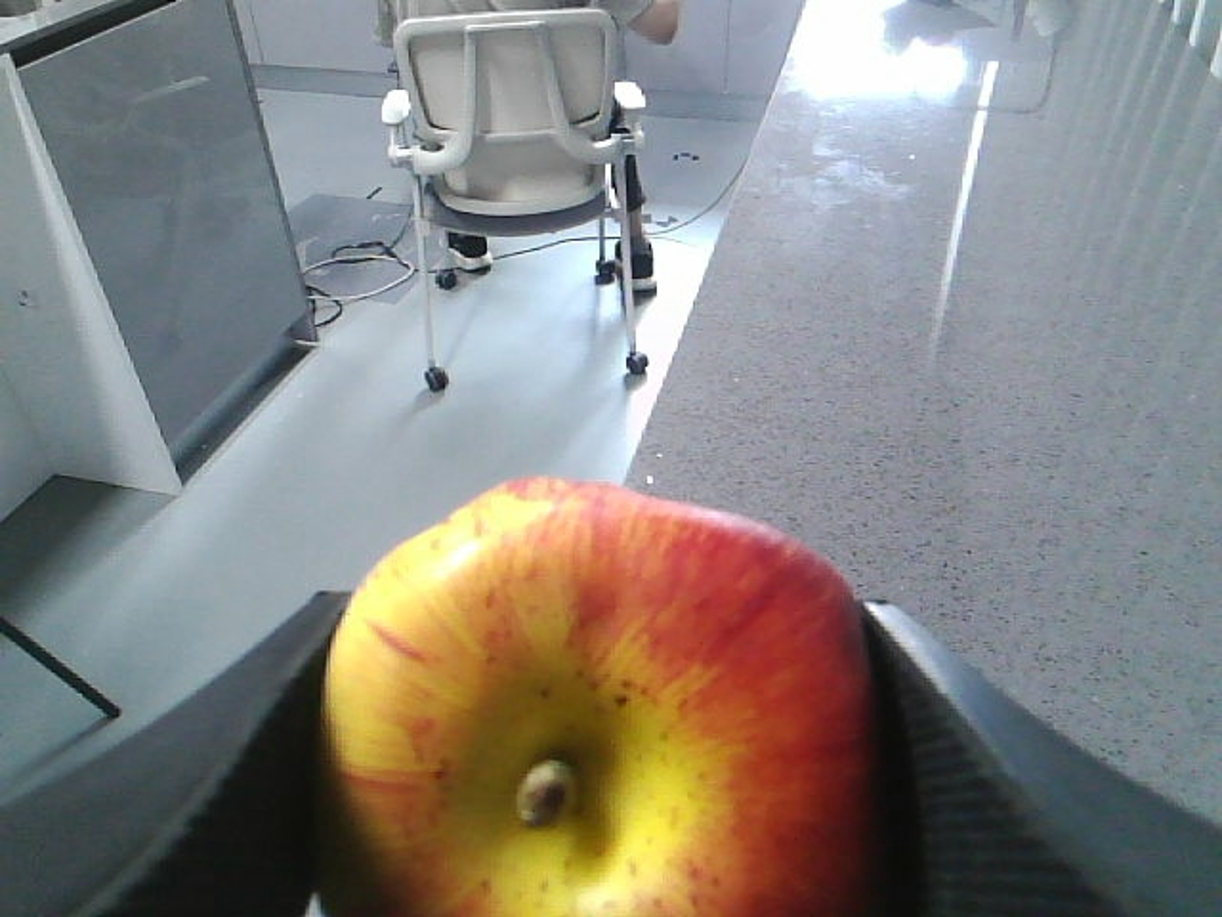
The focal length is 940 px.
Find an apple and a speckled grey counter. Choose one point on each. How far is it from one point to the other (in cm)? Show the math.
Apple: at (602, 709), depth ≈ 9.8 cm
Speckled grey counter: at (993, 344), depth ≈ 90.3 cm
Offset across the image ≈ 38.4 cm
Depth offset = 90.3 - 9.8 = 80.5 cm
Total distance = √(offset across the image² + depth offset²) = √(38.4² + 80.5²) = 89.2 cm
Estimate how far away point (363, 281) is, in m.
2.85
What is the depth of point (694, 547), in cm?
10.2
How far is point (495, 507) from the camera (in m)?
0.11
